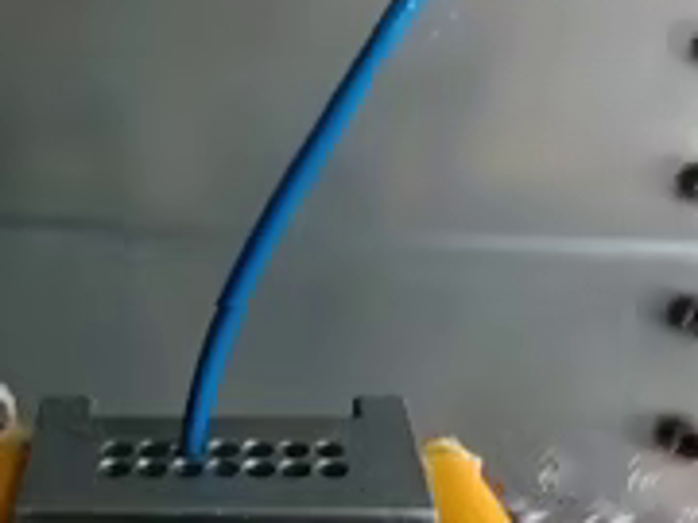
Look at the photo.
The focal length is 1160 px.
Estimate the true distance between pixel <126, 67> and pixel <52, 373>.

7.7 centimetres

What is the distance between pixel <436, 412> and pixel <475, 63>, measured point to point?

8.2 centimetres

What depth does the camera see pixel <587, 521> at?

28.8 centimetres

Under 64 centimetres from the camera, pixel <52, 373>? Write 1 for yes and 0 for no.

1

